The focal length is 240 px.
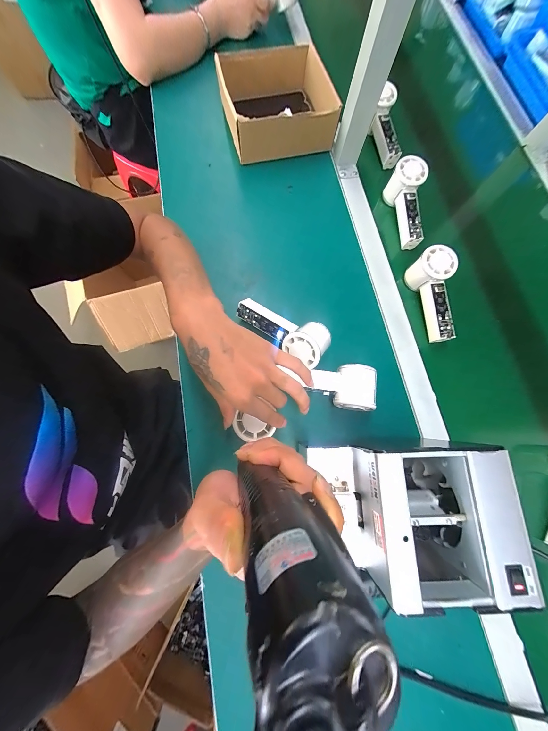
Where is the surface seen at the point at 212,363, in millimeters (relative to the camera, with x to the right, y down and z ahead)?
(-60, -2, 234)

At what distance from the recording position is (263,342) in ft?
0.868

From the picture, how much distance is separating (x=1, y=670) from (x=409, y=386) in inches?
19.74

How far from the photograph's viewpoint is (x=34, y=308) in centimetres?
23.7

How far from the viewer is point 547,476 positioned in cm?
37.9

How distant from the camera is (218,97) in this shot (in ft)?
1.709

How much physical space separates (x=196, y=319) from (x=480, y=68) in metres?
1.057

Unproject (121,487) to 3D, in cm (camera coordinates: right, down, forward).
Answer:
(-22.3, 17.9, 34.8)

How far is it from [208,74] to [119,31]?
191 millimetres

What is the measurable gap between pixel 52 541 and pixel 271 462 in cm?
27.9

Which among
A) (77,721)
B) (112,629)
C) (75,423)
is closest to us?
(112,629)

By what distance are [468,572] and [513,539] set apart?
0.053 m

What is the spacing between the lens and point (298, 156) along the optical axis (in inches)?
19.25

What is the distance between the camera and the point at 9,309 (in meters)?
0.219

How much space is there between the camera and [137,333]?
2.668 feet

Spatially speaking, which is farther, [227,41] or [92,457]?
[227,41]

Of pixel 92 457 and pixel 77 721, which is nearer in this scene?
pixel 92 457

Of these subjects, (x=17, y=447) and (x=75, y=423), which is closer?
(x=17, y=447)

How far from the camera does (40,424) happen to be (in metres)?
0.229

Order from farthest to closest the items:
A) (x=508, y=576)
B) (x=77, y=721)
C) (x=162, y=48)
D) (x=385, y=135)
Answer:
(x=77, y=721) → (x=162, y=48) → (x=385, y=135) → (x=508, y=576)

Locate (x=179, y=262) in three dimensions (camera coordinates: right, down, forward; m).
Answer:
(-0.110, -0.120, 0.279)

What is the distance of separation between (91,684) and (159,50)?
1594 mm

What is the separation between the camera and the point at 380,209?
1.661 feet
